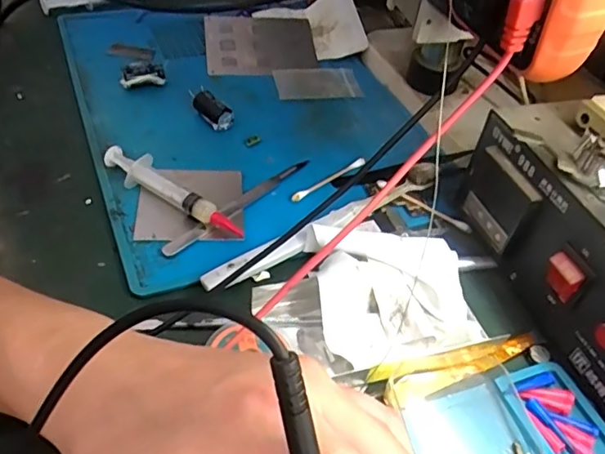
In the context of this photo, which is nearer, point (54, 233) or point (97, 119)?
point (54, 233)

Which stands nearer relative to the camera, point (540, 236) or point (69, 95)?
point (540, 236)

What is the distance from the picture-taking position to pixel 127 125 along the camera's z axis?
41.6 centimetres

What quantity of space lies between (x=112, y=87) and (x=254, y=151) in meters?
0.137

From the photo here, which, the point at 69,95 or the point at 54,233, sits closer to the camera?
the point at 54,233

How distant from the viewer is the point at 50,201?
0.351 metres

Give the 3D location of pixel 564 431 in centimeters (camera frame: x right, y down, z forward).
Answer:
(12.8, 10.0, 26.6)

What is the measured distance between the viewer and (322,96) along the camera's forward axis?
1.482 ft

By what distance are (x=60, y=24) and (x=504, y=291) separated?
442 millimetres

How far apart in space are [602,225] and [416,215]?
0.433 ft

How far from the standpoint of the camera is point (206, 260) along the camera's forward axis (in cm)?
31.9

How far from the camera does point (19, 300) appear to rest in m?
0.226

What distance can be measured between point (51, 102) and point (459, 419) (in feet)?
1.232

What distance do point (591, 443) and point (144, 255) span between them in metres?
0.256

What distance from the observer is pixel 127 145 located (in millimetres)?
404

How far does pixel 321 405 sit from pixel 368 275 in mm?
148

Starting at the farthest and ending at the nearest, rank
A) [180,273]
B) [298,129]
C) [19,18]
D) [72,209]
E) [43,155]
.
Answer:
[19,18] > [298,129] > [43,155] > [72,209] > [180,273]

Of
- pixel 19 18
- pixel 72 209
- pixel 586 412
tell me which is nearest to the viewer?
pixel 586 412

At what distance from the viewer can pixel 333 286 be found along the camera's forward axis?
300 millimetres

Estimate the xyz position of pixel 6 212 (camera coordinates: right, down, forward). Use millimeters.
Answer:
(-184, -9, 340)

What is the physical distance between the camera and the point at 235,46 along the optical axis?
1.617 ft

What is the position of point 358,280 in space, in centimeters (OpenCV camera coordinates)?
(3.1, 3.0, 30.5)

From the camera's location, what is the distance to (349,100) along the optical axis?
0.453m
